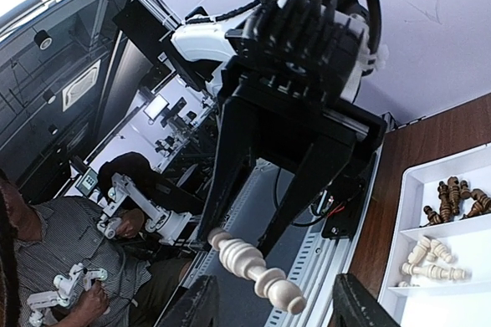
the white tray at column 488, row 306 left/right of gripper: Right
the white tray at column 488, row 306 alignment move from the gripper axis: Right 8.7 inches; down 6.0 inches
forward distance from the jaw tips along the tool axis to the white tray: 1.9 inches
